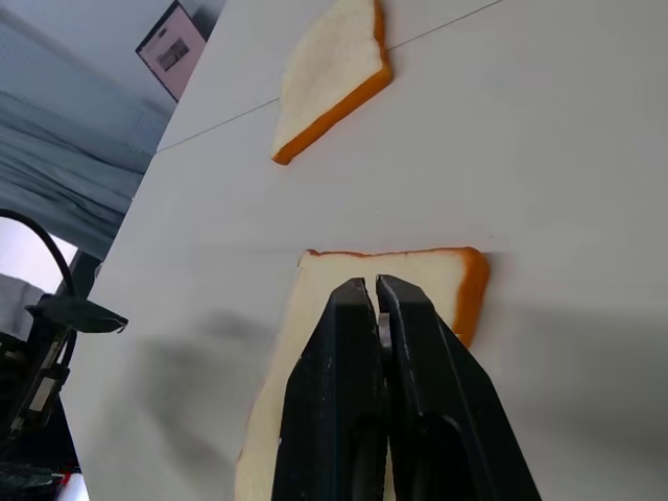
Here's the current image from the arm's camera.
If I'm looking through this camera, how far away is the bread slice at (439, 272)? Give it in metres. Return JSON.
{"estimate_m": 0.162}
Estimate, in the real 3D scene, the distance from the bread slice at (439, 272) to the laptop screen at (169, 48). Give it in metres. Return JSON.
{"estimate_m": 1.004}
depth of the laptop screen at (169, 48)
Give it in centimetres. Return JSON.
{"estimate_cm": 94.6}
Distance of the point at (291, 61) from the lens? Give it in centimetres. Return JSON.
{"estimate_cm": 36.0}
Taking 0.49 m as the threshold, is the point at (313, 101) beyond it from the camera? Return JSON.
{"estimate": false}
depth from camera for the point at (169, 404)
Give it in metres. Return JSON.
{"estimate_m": 0.307}
